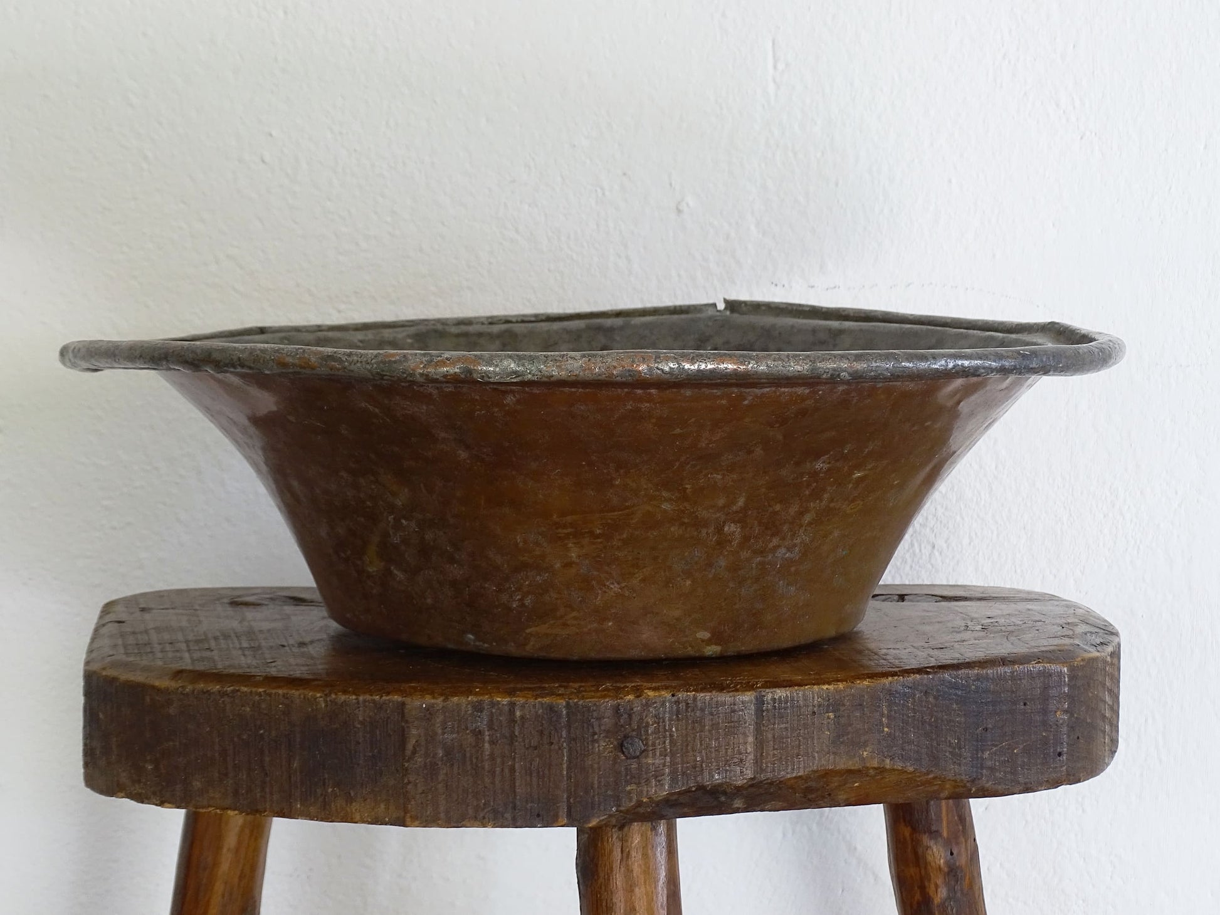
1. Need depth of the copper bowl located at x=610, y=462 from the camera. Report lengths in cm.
68.3 centimeters.
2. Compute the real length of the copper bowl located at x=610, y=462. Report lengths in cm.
36.0 centimeters.
